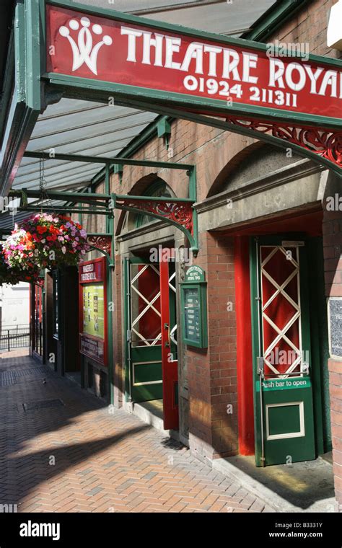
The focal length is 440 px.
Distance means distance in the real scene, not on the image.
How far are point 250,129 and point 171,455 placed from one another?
4.97 m

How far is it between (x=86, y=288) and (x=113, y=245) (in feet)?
8.05

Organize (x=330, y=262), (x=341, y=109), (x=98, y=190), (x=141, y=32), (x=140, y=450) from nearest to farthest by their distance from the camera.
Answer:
1. (x=141, y=32)
2. (x=341, y=109)
3. (x=330, y=262)
4. (x=140, y=450)
5. (x=98, y=190)

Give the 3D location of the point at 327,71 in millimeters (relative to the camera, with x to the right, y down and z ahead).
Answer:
(1020, -1322, 2871)

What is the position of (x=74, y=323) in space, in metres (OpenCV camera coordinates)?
(-3.04, 1.56, 13.88)

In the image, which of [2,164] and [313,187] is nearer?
[2,164]

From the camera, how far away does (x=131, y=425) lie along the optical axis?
7.83 m

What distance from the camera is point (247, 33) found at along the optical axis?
4.73 meters

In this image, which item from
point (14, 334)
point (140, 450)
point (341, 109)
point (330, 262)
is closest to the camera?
point (341, 109)

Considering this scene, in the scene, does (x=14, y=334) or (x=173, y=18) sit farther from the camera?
(x=14, y=334)

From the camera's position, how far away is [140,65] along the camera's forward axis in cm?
239

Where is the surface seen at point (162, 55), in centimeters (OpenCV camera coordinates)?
(-5, -121, 244)

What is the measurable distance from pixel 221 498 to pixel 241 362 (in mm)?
1641

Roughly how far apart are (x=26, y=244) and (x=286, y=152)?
286cm

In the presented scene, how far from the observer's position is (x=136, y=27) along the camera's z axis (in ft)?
7.79

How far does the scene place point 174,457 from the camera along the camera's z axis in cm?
613

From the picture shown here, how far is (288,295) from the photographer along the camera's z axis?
5570 millimetres

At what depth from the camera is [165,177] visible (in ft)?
22.8

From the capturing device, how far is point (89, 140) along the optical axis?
740 cm

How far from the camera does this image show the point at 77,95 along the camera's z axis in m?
2.31

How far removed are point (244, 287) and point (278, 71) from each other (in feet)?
11.1

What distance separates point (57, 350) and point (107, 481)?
9694mm

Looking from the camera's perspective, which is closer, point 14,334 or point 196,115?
point 196,115
